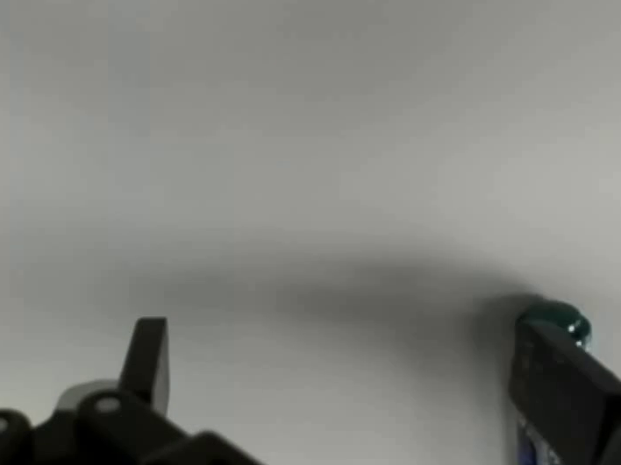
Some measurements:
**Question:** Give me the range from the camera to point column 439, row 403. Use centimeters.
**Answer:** 22.2 cm

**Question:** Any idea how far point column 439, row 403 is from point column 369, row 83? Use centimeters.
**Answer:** 11.2 cm

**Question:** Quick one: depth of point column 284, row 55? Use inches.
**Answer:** 6.7 in

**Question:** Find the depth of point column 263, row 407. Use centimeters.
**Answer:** 22.3 cm

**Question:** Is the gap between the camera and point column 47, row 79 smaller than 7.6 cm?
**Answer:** nope

